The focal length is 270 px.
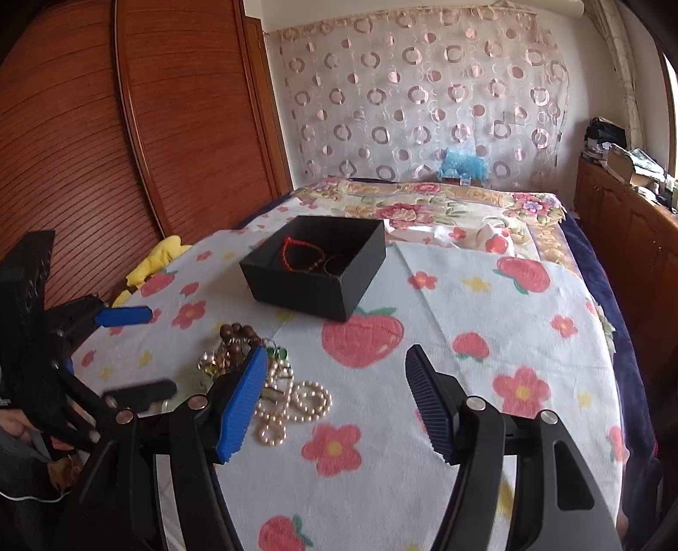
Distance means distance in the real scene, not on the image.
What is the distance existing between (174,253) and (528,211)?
1.388 meters

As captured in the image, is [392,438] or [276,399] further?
[276,399]

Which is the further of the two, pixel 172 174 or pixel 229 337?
pixel 172 174

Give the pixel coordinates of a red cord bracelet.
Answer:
(301, 253)

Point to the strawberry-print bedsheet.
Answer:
(490, 303)

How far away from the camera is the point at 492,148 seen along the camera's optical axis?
157.7 centimetres

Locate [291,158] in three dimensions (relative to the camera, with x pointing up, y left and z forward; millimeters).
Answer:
(1078, 430, 2270)

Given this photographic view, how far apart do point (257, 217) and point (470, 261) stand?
95.4 centimetres

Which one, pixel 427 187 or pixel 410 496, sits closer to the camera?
pixel 410 496

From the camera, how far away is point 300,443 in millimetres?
167

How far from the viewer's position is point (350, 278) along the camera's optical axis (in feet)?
0.832

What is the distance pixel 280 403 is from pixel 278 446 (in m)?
0.037

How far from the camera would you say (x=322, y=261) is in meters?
0.356

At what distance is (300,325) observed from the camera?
0.271 metres

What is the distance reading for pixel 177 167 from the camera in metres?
0.843

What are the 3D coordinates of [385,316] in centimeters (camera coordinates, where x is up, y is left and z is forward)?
(-4.1, -4.7, 26.5)

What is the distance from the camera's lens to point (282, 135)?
2.156 metres

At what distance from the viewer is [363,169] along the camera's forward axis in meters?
2.104

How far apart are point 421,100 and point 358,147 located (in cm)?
65.5
